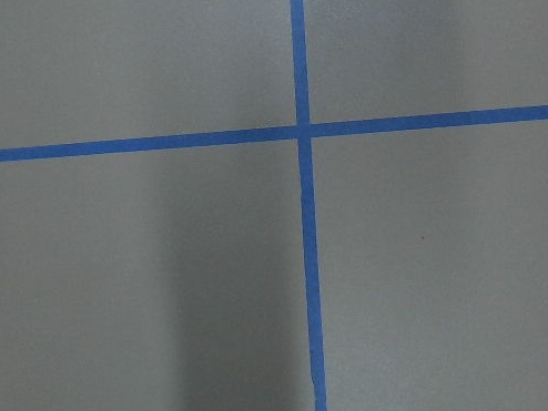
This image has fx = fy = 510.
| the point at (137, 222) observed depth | 40 cm |
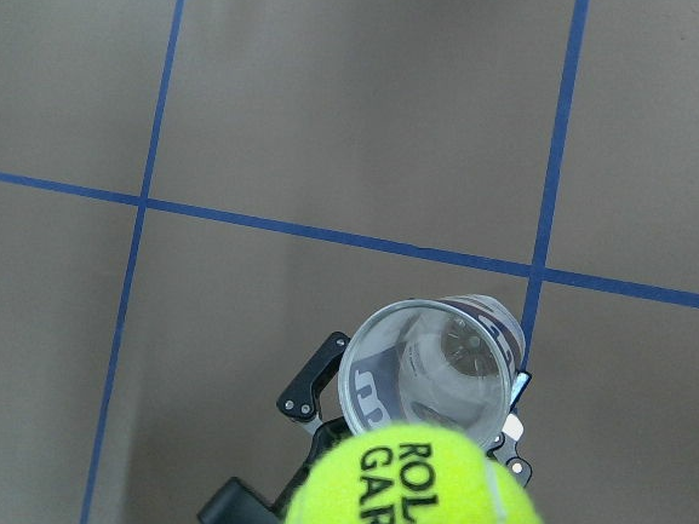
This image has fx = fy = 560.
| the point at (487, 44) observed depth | 46 cm |
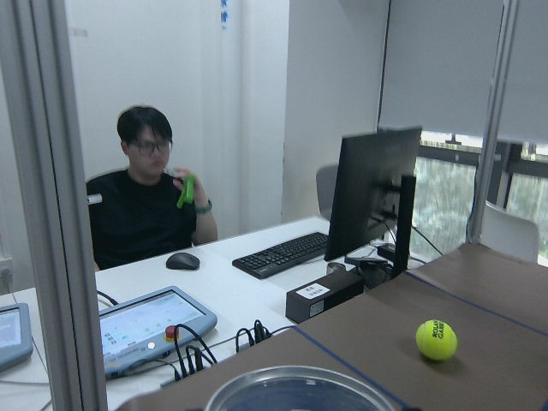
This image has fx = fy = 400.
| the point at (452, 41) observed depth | 254 cm |
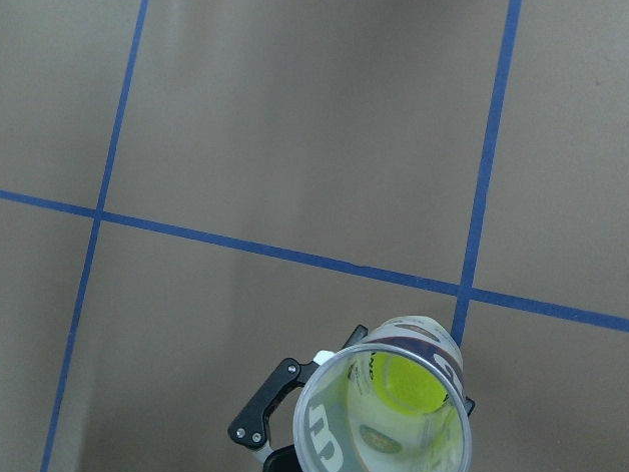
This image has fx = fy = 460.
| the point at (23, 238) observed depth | 56 cm |
